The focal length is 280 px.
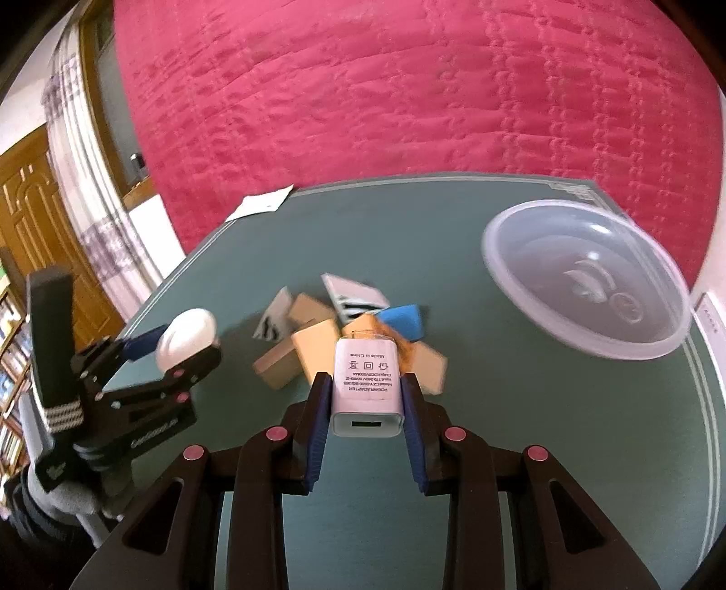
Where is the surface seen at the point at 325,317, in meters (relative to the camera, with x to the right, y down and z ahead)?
(-0.034, 0.009, 0.246)

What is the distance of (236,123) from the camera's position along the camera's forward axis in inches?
19.93

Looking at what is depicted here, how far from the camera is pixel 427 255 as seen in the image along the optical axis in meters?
0.292

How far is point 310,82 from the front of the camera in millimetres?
417

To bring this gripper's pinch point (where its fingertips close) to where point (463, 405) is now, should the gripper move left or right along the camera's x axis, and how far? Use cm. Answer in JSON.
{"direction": "right", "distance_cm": 6.3}

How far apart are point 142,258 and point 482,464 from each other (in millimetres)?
2245

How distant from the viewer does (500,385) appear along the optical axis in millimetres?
167

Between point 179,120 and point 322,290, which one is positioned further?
point 179,120

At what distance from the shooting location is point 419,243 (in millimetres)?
311

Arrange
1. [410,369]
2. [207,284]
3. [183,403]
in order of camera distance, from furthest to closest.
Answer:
[207,284] → [410,369] → [183,403]

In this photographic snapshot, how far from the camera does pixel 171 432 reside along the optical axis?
122mm

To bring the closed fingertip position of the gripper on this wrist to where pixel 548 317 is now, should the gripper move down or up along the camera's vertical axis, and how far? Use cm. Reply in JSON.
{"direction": "up", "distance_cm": 3.0}

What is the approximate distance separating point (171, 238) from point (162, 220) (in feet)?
0.426

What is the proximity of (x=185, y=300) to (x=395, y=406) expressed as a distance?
14.69 inches

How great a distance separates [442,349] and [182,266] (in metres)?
0.491

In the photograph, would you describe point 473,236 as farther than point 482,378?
Yes

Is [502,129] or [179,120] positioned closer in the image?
[502,129]

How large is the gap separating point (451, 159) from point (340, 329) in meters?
0.418

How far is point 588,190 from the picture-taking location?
340mm

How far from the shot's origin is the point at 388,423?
0.344 ft

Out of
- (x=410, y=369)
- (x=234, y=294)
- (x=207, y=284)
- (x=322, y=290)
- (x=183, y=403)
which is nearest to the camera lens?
(x=183, y=403)

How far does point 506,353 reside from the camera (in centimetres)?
18.3

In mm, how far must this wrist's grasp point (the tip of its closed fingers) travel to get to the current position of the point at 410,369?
53

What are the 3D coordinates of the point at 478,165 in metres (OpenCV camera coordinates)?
(0.217, -0.269, 0.452)

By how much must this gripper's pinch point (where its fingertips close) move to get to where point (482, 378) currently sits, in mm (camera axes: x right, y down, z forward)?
(80, 12, 46)

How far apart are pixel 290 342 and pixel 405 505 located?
0.138 m

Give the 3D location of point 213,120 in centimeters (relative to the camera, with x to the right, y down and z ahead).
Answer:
(-37.4, -46.5, 50.8)
